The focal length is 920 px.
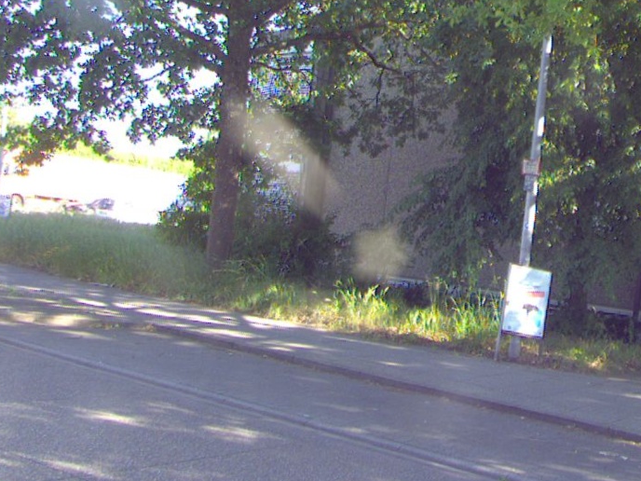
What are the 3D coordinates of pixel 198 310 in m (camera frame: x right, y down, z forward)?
(-1.78, 1.04, 14.57)

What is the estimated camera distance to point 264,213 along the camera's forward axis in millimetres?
18460

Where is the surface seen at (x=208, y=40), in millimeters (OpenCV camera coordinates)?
(-2310, -4124, 20665)

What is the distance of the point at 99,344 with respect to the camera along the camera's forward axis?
1125cm

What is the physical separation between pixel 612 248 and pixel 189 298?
22.5 ft

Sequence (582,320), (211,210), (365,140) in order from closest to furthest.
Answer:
(582,320), (211,210), (365,140)

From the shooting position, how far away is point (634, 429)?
826cm

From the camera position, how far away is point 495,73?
13.2m

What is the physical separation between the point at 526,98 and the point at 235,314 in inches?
214

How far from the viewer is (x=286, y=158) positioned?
23.8m

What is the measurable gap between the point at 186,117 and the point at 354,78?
3.94 m

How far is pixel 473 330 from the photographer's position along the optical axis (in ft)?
41.3

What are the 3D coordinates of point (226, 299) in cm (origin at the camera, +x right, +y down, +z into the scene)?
(-147, 94, 1562)

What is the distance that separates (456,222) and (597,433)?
22.4 feet

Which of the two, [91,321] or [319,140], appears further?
[319,140]

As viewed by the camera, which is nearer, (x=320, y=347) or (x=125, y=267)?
(x=320, y=347)

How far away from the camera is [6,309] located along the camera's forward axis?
506 inches

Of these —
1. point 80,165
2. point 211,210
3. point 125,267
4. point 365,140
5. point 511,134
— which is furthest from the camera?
point 80,165

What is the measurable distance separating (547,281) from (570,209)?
2.11 meters

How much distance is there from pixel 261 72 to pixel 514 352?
12316 millimetres

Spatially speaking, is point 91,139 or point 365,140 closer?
point 91,139

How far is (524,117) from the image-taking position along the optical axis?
527 inches

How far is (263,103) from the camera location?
73.4ft
